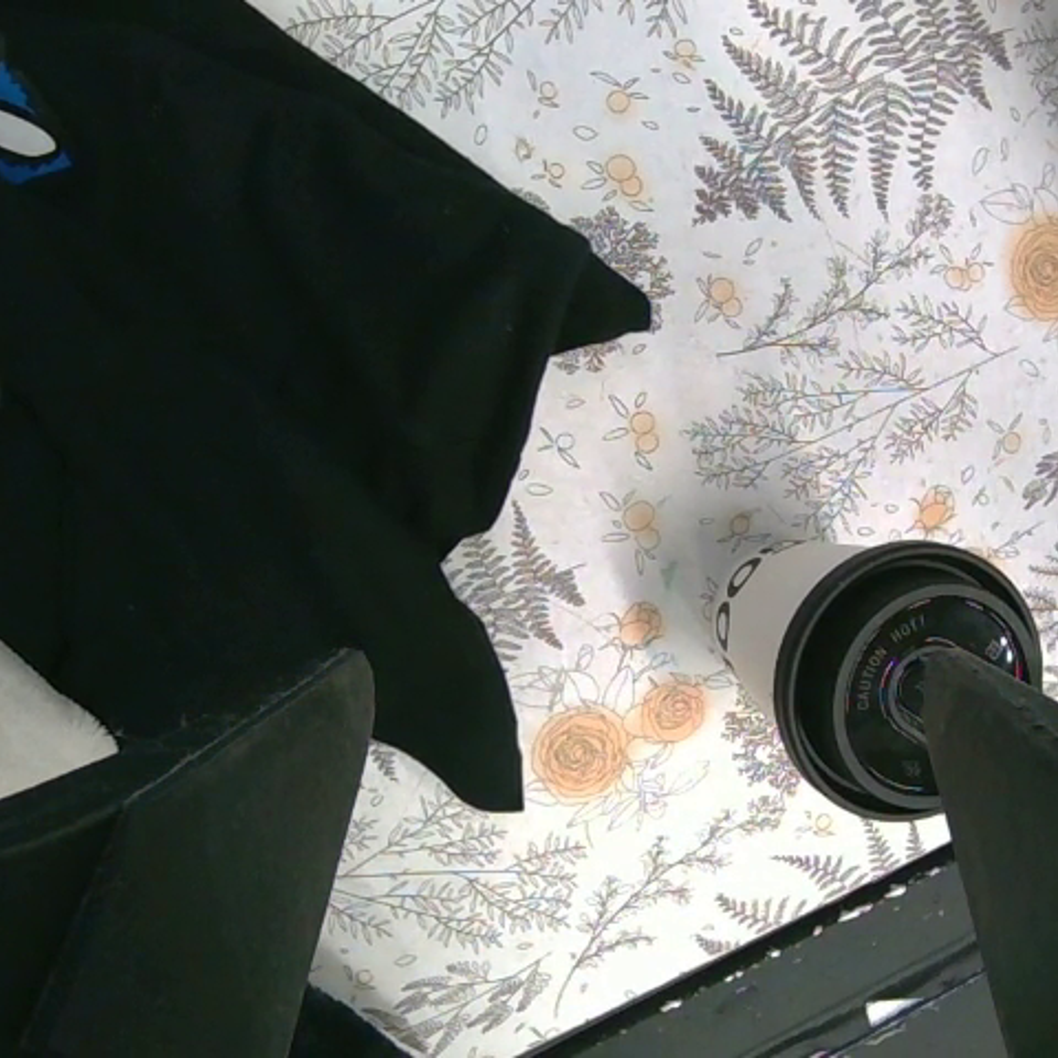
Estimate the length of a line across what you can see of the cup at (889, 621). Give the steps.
Actual span ≈ 7.9 cm
Edges: (789, 749), (948, 547)
Span in pixels = sqrt((948 - 789)^2 + (749 - 547)^2) = 257 px
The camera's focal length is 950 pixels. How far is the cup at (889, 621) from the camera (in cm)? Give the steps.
Depth = focal length * actual span / span in pixels = 950 * 7.9 / 257 = 29.2 cm
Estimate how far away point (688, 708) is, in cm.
39.5
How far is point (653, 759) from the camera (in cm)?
39.4
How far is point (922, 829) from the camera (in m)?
0.435
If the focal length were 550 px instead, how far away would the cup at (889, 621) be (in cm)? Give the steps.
Depth = focal length * actual span / span in pixels = 550 * 7.9 / 257 = 16.9 cm
